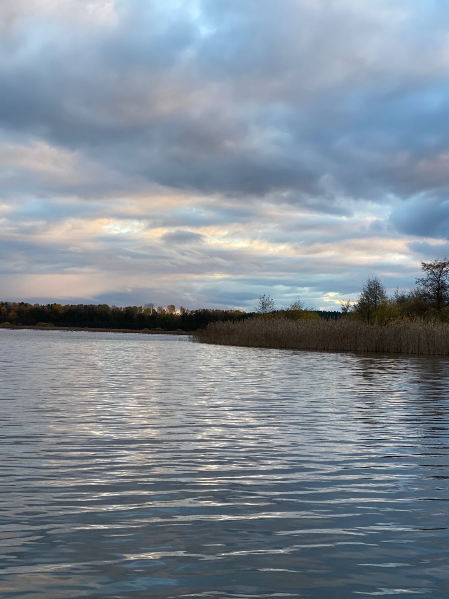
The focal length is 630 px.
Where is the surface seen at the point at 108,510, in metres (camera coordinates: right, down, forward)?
(-1.08, 1.97, 5.84)

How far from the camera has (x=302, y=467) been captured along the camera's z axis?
798 centimetres

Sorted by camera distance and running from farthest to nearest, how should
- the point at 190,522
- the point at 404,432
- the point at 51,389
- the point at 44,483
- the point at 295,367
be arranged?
the point at 295,367 > the point at 51,389 > the point at 404,432 > the point at 44,483 > the point at 190,522

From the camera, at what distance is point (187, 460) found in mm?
8216

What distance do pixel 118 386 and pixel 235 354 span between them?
867 inches

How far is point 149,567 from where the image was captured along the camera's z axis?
14.6ft

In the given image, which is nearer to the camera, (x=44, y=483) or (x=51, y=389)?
(x=44, y=483)

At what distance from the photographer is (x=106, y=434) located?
10.2 m

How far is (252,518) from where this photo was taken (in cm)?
571

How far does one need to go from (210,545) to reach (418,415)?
381 inches

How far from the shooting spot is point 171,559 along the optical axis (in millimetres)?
4605

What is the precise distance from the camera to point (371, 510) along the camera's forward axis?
609 centimetres

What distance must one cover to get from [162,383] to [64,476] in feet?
41.9

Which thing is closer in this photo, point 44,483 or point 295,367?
point 44,483

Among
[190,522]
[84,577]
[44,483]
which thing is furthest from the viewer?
[44,483]

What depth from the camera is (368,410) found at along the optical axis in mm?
14332

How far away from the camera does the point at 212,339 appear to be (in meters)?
59.9

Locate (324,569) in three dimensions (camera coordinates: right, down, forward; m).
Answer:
(0.72, 1.94, 4.51)

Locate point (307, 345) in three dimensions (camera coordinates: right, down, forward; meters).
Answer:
(6.31, 3.53, 47.71)

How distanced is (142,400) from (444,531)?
33.8ft

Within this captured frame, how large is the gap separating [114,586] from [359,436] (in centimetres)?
713

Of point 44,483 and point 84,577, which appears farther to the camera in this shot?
point 44,483

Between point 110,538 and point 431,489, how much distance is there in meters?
3.80
